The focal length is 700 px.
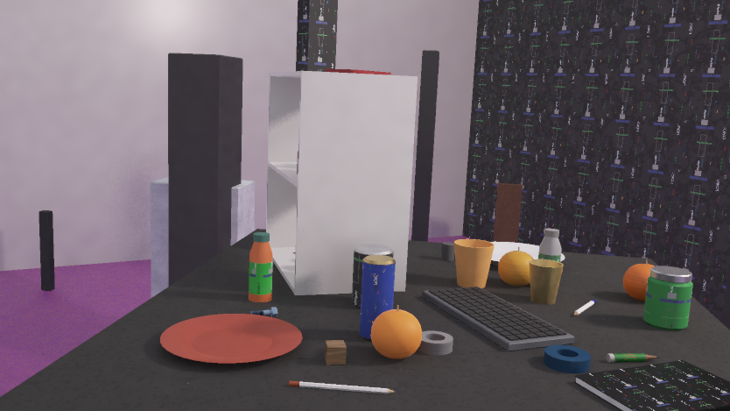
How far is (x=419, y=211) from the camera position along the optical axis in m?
2.756

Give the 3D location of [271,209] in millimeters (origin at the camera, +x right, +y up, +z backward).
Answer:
(-227, -8, -1705)

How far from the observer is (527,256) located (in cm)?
149.2

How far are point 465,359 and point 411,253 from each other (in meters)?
0.693

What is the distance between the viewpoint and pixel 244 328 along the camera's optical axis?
116.0cm

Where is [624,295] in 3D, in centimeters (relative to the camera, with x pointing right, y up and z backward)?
(54.4, -18.9, -148.0)

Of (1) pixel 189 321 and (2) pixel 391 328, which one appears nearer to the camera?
(2) pixel 391 328

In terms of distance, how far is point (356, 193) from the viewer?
4.493ft

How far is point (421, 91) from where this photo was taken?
8.800ft

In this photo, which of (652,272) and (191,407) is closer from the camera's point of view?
(191,407)

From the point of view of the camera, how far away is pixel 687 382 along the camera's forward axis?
1.011 meters

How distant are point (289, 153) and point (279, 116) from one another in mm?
91

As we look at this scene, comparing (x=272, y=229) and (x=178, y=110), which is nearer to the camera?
(x=272, y=229)

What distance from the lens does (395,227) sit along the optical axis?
4.609 ft

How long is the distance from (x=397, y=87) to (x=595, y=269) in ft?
2.320

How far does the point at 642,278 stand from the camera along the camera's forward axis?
1415 millimetres

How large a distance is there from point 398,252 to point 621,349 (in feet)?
1.506
